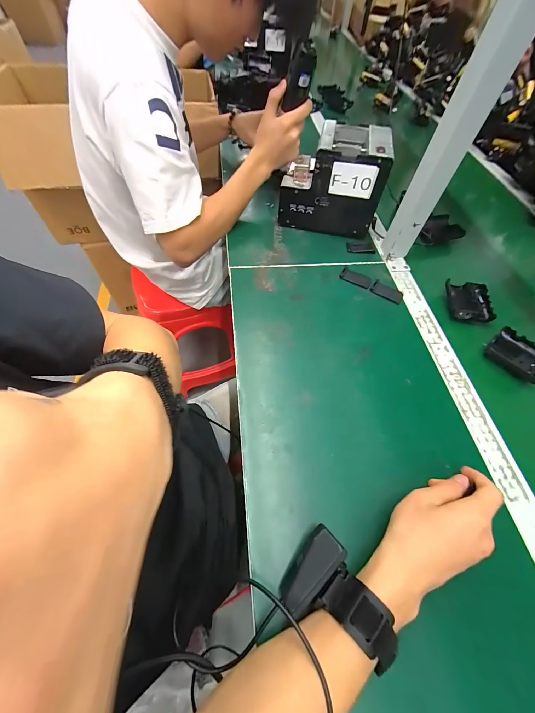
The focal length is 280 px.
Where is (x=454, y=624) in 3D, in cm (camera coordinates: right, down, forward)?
(19.7, 28.2, 29.1)

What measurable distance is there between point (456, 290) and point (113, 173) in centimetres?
64.5

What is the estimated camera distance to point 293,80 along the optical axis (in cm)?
46.5

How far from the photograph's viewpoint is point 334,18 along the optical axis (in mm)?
1488

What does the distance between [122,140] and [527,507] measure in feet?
2.346

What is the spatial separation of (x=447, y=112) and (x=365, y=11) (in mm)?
1483

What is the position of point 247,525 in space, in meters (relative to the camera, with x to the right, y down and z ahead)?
(-0.021, 0.182, 0.298)

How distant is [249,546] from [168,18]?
2.614 feet

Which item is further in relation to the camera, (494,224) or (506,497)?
(494,224)

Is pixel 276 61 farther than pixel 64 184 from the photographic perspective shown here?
Yes

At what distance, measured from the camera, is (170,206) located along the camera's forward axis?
452 mm

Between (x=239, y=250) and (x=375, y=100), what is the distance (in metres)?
0.954

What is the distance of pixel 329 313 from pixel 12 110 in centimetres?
96.9

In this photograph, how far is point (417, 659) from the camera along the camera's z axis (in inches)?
10.76

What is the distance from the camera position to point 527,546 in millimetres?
307

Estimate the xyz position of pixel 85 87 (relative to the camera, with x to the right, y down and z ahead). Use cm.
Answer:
(-27.0, -39.9, 41.0)

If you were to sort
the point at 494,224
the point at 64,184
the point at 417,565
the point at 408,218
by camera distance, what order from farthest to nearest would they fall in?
the point at 494,224 > the point at 64,184 > the point at 408,218 > the point at 417,565

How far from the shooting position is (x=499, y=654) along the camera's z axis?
26.6 centimetres

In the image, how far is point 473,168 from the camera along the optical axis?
2.708 ft

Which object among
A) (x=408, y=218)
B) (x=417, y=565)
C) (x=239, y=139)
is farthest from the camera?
(x=239, y=139)

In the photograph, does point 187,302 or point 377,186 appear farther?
point 187,302

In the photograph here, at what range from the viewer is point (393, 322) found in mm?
452

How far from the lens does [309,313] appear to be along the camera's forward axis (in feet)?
1.539
